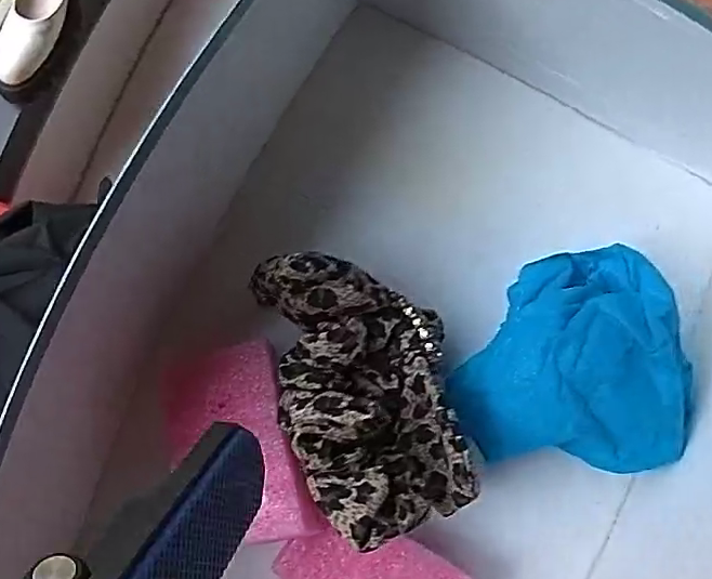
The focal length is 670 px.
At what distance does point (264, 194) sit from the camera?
0.267 meters

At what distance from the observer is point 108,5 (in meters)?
0.723

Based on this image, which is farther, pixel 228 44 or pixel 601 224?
pixel 601 224

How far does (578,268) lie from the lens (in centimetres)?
23.5

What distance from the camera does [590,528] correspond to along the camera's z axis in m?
0.247

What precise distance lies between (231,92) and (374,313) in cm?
8.8

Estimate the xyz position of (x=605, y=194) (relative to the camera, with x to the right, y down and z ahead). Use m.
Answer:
(0.104, -0.040, 0.264)

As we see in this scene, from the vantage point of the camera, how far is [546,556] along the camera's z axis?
24.6cm

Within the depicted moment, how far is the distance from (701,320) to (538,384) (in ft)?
0.313

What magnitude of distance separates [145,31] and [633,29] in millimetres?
797

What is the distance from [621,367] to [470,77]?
5.53 inches

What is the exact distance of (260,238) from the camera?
0.265 meters

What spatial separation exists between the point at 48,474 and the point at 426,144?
19.3 centimetres

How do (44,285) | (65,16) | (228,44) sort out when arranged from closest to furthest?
(228,44) < (44,285) < (65,16)

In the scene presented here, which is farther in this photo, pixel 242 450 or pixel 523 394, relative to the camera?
pixel 523 394

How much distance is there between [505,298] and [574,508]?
0.090m

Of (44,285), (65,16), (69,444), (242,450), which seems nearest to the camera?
(242,450)

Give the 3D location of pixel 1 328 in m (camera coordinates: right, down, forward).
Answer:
(-0.258, 0.031, 0.429)

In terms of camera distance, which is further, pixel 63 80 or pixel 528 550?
pixel 63 80

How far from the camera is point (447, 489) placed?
218 millimetres

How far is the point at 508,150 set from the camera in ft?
0.877

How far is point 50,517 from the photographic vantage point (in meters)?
0.212

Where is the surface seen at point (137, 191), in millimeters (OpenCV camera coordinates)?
(-62, -26, 177)
